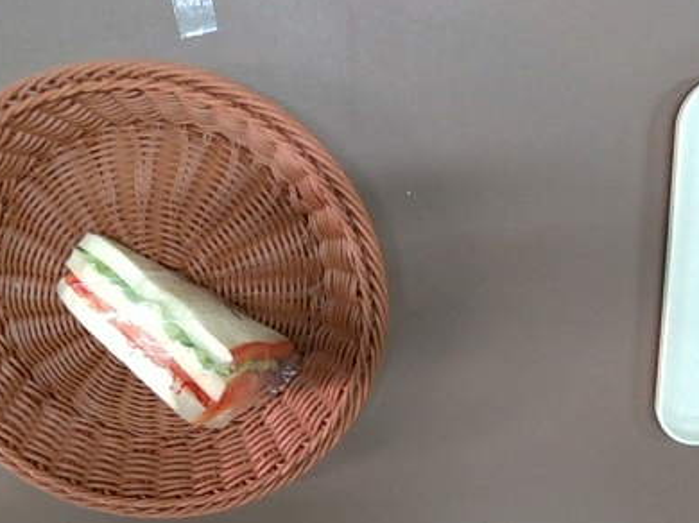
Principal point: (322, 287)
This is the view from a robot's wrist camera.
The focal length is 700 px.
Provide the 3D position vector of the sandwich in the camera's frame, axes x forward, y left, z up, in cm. [37.0, 6.3, -3.7]
